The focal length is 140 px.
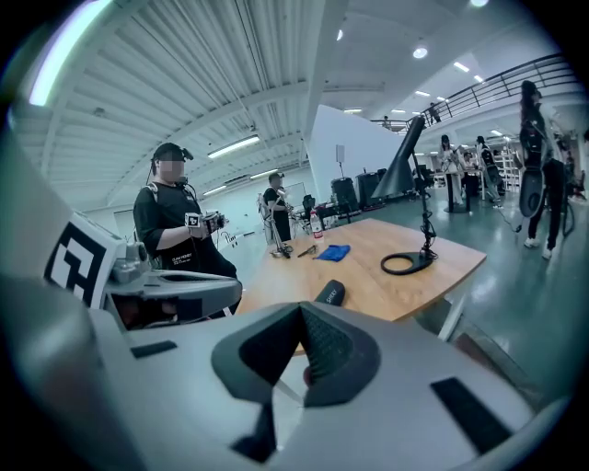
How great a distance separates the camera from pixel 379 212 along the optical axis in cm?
337.8

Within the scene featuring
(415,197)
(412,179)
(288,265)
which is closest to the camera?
(412,179)

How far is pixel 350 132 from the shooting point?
11.339 ft

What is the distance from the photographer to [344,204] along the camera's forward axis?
2.111 m

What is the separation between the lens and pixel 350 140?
3493mm

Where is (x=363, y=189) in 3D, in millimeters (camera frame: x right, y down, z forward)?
(1818, -1230, 3496)

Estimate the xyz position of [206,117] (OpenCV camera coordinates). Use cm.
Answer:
(-148.8, -192.9, 162.3)

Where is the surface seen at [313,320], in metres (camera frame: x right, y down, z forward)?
(0.011, 0.058, 0.084)

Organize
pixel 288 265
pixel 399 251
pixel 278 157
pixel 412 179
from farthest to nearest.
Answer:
pixel 278 157 > pixel 288 265 > pixel 399 251 > pixel 412 179

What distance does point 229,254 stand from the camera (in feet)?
9.213

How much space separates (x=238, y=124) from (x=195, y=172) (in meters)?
2.306

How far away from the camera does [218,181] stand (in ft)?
14.778

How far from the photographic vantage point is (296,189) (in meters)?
4.942

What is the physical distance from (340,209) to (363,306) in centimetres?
193.0

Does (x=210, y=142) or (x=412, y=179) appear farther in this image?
(x=210, y=142)

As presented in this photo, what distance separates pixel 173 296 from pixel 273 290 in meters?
0.518

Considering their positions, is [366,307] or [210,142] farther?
[210,142]

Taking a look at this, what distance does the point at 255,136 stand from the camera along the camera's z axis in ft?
7.879

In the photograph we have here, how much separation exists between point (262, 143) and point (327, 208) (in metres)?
2.755

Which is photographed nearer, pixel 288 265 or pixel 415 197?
pixel 288 265

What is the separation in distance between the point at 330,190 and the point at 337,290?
3580mm

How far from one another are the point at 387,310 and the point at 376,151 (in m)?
4.935

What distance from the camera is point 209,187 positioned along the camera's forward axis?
449.6cm
